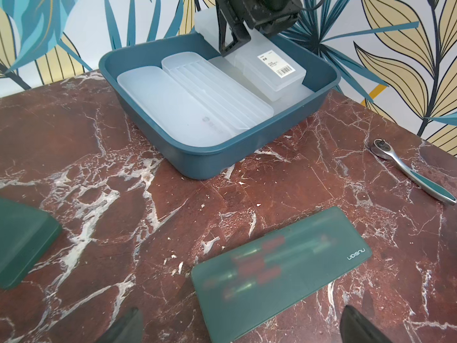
**Depth of the dark green case at (259, 278) from the viewer?
(A) 66.0 cm
(B) 31.5 cm
(C) 21.7 cm
(D) 45.6 cm**
C

